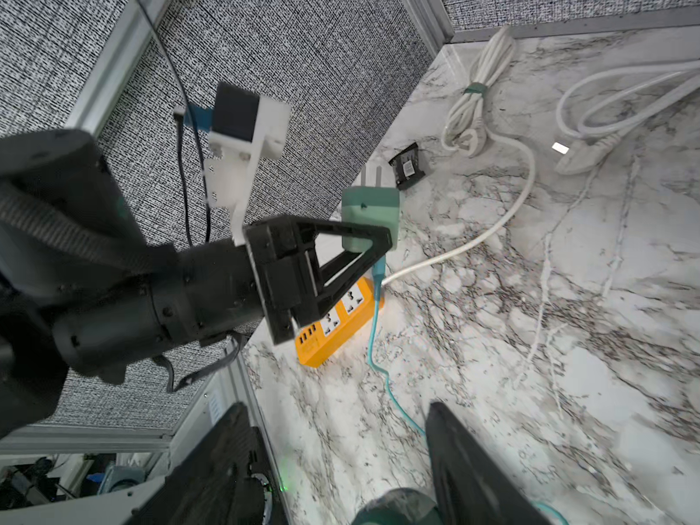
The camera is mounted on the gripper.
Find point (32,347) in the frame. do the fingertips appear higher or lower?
In the frame, the fingertips appear lower than point (32,347).
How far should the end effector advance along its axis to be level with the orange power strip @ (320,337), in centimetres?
Around 28.9 centimetres to go.
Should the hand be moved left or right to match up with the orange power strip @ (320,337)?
Hmm, left.
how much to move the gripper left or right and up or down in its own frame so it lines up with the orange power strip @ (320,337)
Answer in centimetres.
It's 2.9 centimetres to the left and 22.1 centimetres down.
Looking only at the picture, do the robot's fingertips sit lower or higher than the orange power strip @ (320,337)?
The robot's fingertips are lower in the picture.
